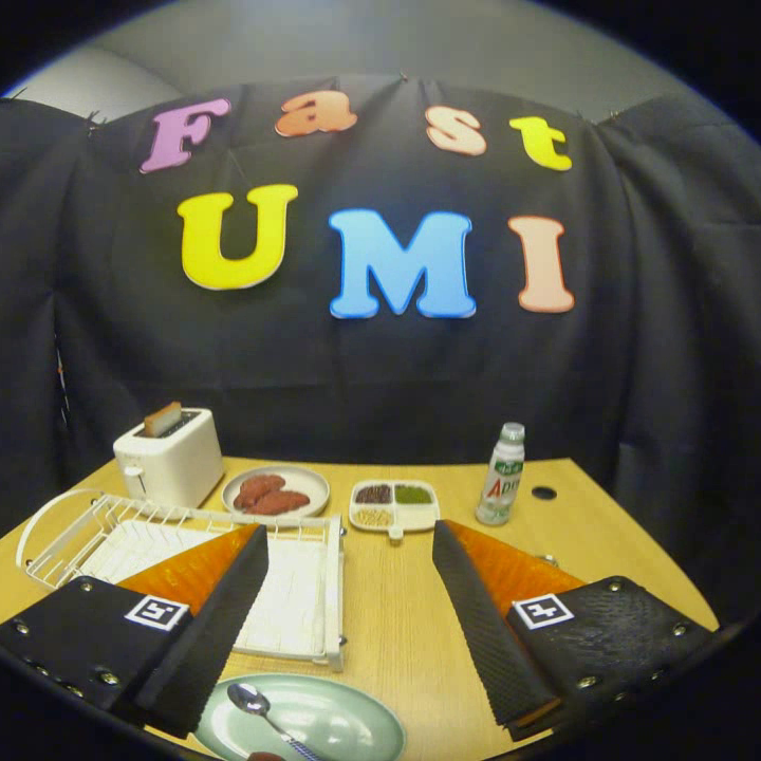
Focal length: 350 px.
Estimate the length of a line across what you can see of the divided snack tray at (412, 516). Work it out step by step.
True size ≈ 15.8 cm
Edges: (350, 505), (439, 505)
Size in pixels = 439 - 350 = 89 px
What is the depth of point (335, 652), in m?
0.21
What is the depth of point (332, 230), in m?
0.76
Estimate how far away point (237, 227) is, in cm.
74.8
